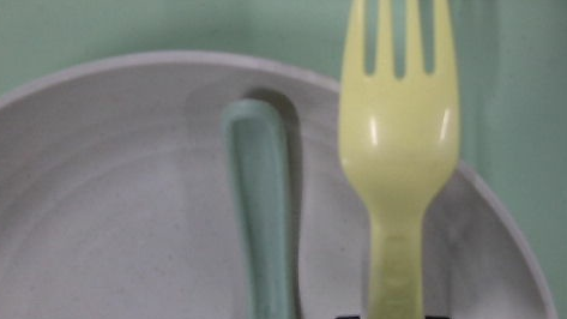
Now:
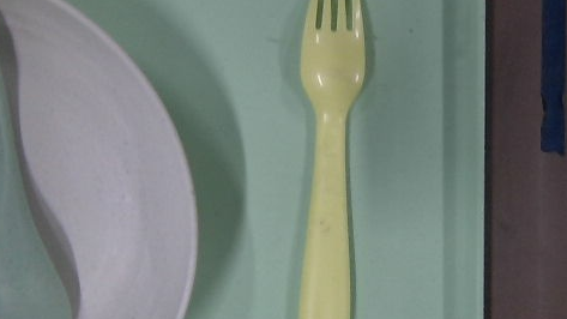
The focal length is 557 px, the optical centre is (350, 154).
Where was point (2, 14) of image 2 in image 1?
[300, 125]
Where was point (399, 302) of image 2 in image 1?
out of view
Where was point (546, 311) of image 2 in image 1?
out of view
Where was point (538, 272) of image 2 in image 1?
out of view
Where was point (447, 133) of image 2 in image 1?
out of view
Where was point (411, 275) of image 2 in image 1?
out of view
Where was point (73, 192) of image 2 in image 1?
out of view
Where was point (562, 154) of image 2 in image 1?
out of view
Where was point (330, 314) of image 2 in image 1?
out of view
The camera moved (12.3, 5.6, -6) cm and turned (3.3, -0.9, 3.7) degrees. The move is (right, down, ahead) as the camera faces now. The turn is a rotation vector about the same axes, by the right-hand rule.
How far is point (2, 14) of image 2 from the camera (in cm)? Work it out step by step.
Same point in image 1: (300, 125)
Lens distortion: small
Corrected for the turn = (300, 125) rotated by (-3.3, 0.9, -3.7) degrees = (308, 160)
Shift in x = 308 - 2 = 306 px
Pixels from centre = 308 - 350 = -42 px
Depth = (focal length * move right - pixels from centre * move ahead) / shift = (557 * 12.3 - (-42) * (-6)) / 306 = (6851.1 - 252) / 306 = 6599.1 / 306 = 21.6 cm
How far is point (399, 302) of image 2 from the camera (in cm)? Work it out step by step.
Same point in image 1: out of view, so can't triangulate
Depth by eye: about 24.4 cm
